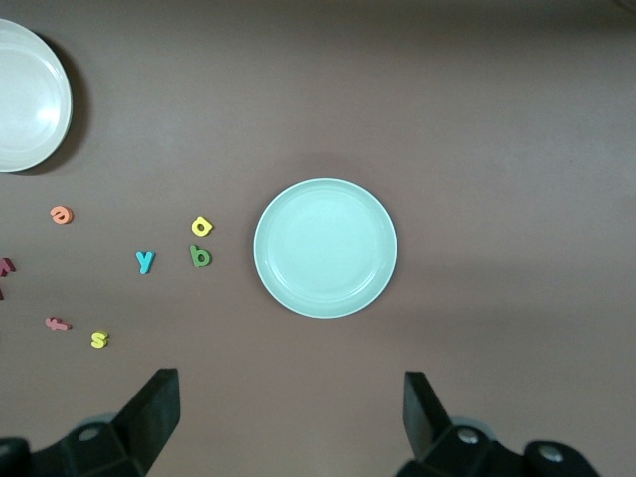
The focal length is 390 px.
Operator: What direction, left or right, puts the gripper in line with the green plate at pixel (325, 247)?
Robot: Right, I think.
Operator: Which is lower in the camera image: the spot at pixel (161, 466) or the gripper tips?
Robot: The spot at pixel (161, 466) is lower in the camera image.
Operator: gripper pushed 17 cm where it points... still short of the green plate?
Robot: yes
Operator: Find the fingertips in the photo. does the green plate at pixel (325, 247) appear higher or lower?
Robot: The green plate at pixel (325, 247) is higher in the photo.
